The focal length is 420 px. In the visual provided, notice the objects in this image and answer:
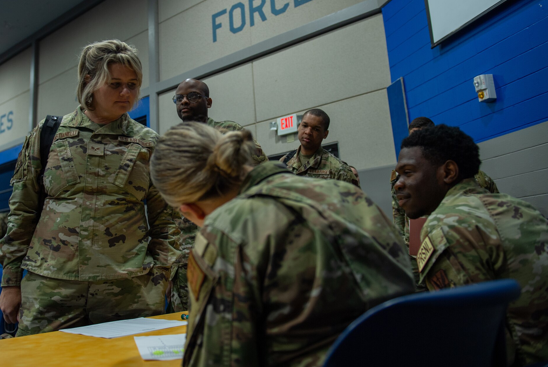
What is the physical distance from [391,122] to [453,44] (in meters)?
0.84

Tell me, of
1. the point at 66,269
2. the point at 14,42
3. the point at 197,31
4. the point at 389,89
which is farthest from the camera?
the point at 14,42

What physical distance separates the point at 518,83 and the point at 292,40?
7.67ft

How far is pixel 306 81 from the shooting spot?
173 inches

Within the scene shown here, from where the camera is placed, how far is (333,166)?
10.2 ft

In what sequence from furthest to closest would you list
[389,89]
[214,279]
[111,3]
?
[111,3] > [389,89] > [214,279]

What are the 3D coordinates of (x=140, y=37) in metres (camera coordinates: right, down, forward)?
(-1.88, -2.06, 5.94)

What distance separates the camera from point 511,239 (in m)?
1.12

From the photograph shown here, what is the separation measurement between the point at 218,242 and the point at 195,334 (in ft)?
0.52

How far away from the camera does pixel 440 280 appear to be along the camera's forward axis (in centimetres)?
111

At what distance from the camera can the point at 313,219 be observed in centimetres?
68

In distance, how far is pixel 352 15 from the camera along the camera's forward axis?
409 cm

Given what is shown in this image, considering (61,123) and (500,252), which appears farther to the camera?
(61,123)

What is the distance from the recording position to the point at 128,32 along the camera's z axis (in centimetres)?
608

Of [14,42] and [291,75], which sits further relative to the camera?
[14,42]

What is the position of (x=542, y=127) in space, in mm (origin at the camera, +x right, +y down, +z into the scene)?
(1721, -357, 2709)

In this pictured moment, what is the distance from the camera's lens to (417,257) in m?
1.22

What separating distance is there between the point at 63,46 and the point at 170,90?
294 cm

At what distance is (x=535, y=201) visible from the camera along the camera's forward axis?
2.78m

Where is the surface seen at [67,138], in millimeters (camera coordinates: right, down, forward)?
(-785, -169, 1603)

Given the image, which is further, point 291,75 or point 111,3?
point 111,3

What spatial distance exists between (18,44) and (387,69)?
7.17 meters

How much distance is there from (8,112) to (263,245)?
8.97m
